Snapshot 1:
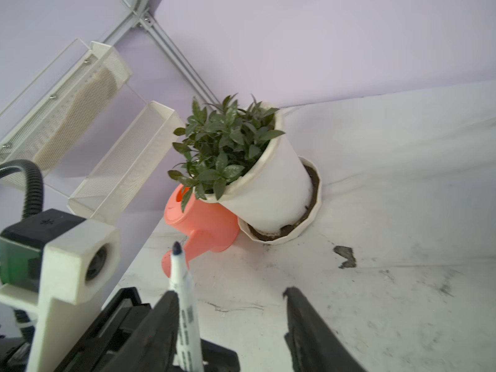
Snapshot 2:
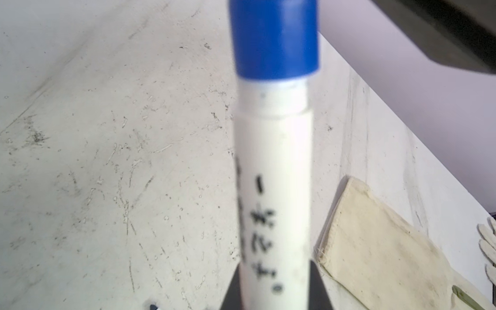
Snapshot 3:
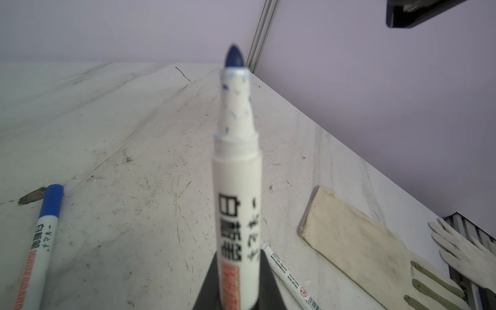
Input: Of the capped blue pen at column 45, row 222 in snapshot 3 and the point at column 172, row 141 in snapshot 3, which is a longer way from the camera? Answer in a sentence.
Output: Of the capped blue pen at column 45, row 222 in snapshot 3 and the point at column 172, row 141 in snapshot 3, the more distant from the viewpoint is the point at column 172, row 141 in snapshot 3.
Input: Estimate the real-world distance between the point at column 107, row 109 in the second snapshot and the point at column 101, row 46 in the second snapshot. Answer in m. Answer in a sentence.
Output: Measured point to point, the point at column 107, row 109 in the second snapshot and the point at column 101, row 46 in the second snapshot are 0.075 m apart.
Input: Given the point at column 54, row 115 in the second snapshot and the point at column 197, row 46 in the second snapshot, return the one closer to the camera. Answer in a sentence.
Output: Of the point at column 197, row 46 in the second snapshot and the point at column 54, row 115 in the second snapshot, the one nearer the lens is the point at column 54, row 115 in the second snapshot.
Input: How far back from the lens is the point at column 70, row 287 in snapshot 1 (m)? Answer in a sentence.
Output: The point at column 70, row 287 in snapshot 1 lies at roughly 0.091 m from the camera.
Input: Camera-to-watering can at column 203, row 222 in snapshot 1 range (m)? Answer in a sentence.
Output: Seen from the camera, the watering can at column 203, row 222 in snapshot 1 lies at a depth of 0.353 m.
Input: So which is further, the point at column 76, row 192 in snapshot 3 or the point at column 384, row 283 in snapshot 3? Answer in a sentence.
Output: Between the point at column 384, row 283 in snapshot 3 and the point at column 76, row 192 in snapshot 3, the one that lies farther from the camera is the point at column 384, row 283 in snapshot 3.
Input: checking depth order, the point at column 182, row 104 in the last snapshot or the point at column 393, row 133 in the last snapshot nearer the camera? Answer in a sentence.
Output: Comparing the point at column 182, row 104 in the last snapshot and the point at column 393, row 133 in the last snapshot, the smaller distance from the camera belongs to the point at column 182, row 104 in the last snapshot.
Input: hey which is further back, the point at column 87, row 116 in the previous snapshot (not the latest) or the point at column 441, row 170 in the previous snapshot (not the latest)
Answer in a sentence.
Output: When the point at column 87, row 116 in the previous snapshot (not the latest) and the point at column 441, row 170 in the previous snapshot (not the latest) are compared by camera distance, the farther is the point at column 441, row 170 in the previous snapshot (not the latest).
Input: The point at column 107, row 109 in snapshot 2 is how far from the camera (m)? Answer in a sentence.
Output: Looking through the camera, the point at column 107, row 109 in snapshot 2 is about 0.283 m away.
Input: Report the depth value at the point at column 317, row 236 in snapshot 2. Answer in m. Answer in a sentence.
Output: The z-distance from the camera to the point at column 317, row 236 in snapshot 2 is 0.320 m.
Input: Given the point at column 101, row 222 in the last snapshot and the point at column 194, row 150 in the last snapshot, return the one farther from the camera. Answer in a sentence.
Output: When the point at column 101, row 222 in the last snapshot and the point at column 194, row 150 in the last snapshot are compared by camera distance, the farther is the point at column 194, row 150 in the last snapshot.
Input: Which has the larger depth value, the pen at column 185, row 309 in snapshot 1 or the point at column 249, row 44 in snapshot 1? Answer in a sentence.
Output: Between the pen at column 185, row 309 in snapshot 1 and the point at column 249, row 44 in snapshot 1, the one lying at greater depth is the point at column 249, row 44 in snapshot 1.
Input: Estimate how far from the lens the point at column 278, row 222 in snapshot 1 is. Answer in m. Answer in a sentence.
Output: The picture puts the point at column 278, row 222 in snapshot 1 at a depth of 0.326 m.
